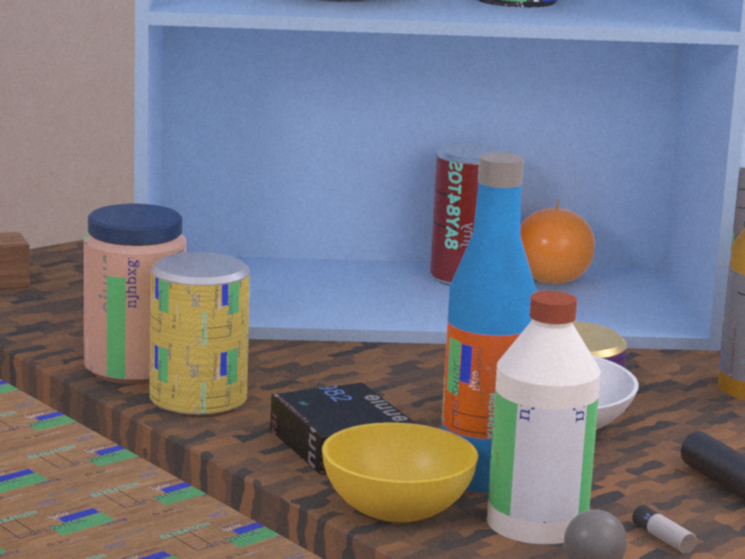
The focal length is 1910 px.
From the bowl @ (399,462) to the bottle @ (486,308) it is 0.4 ft.
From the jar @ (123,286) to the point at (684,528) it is 1.5 ft.
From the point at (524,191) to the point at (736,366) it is 1.1 ft.
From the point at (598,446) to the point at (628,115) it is 1.5 ft.
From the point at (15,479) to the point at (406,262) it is 4.1 ft.
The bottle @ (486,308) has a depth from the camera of 4.2 ft.
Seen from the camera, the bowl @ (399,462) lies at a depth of 4.3 ft.
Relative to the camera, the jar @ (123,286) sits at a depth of 4.8 ft.
